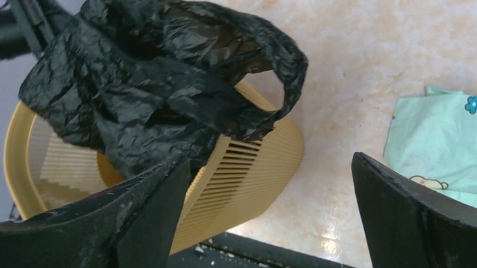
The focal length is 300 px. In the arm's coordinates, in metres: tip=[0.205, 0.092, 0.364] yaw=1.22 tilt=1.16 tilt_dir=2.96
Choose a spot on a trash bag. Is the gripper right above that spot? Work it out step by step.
Trash bag: pixel (158, 92)
Spot straight below the gripper: (354, 183)
Offset right in the image ≈ -0.090 m
Offset up in the image ≈ 0.050 m
Image right, in the arm's axes = (cos(yaw), sin(yaw)) = (cos(1.22), sin(1.22)) = (0.344, 0.939)
Image up, in the arm's axes = (-sin(yaw), cos(yaw)) = (-0.939, 0.344)
Move = offset right × image right + offset up × image up = -0.090 × (0.344, 0.939) + 0.050 × (-0.939, 0.344) = (-0.078, -0.067) m
Goal = tip + move = (0.205, 0.092) + (-0.078, -0.067) = (0.127, 0.025) m
Distance to move = √((-0.078)² + (-0.067)²) = 0.103 m
Lined up (within 0.02 m)? 0.103 ≥ 0.02, so no
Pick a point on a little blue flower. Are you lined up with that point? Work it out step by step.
Little blue flower: pixel (474, 102)
Spot straight below the gripper: (354, 183)
Offset right in the image ≈ 0.173 m
Offset up in the image ≈ 0.105 m
Image right, in the arm's axes = (cos(yaw), sin(yaw)) = (cos(1.22), sin(1.22)) = (0.344, 0.939)
Image up, in the arm's axes = (-sin(yaw), cos(yaw)) = (-0.939, 0.344)
Move = offset right × image right + offset up × image up = 0.173 × (0.344, 0.939) + 0.105 × (-0.939, 0.344) = (-0.039, 0.199) m
Goal = tip + move = (0.205, 0.092) + (-0.039, 0.199) = (0.166, 0.291) m
Distance to move = √((-0.039)² + 0.199²) = 0.203 m
Lined up (within 0.02 m)? 0.203 ≥ 0.02, so no
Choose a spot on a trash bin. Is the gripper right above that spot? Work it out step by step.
Trash bin: pixel (56, 172)
Spot straight below the gripper: (354, 183)
Offset right in the image ≈ -0.325 m
Offset up in the image ≈ 0.008 m
Image right, in the arm's axes = (cos(yaw), sin(yaw)) = (cos(1.22), sin(1.22)) = (0.344, 0.939)
Image up, in the arm's axes = (-sin(yaw), cos(yaw)) = (-0.939, 0.344)
Move = offset right × image right + offset up × image up = -0.325 × (0.344, 0.939) + 0.008 × (-0.939, 0.344) = (-0.119, -0.302) m
Goal = tip + move = (0.205, 0.092) + (-0.119, -0.302) = (0.086, -0.210) m
Distance to move = √((-0.119)² + (-0.302)²) = 0.325 m
Lined up (within 0.02 m)? 0.325 ≥ 0.02, so no
